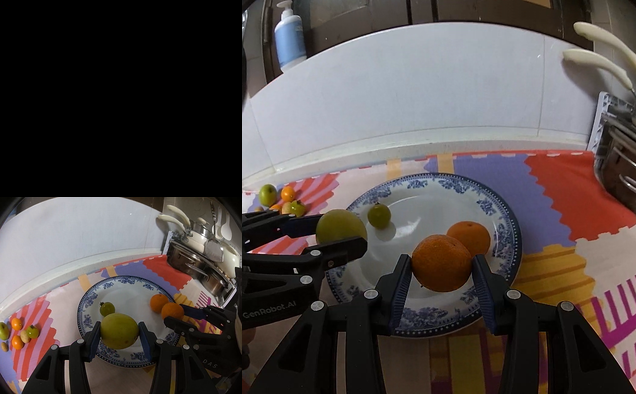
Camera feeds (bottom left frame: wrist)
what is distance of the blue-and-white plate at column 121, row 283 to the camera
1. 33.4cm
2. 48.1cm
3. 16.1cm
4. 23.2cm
4.
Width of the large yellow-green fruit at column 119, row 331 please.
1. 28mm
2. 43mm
2.
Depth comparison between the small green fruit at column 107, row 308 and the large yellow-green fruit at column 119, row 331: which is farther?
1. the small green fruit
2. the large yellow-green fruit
1.
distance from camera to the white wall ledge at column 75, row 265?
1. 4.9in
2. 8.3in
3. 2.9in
2.
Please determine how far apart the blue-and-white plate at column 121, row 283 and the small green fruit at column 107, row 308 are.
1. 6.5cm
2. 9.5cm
2.
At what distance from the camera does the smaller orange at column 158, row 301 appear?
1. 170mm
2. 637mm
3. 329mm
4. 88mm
1.
